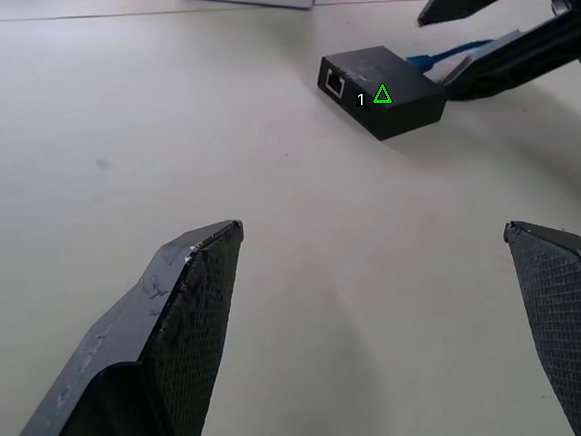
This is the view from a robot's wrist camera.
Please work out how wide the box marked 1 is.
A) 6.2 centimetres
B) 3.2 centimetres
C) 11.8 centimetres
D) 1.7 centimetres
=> A)
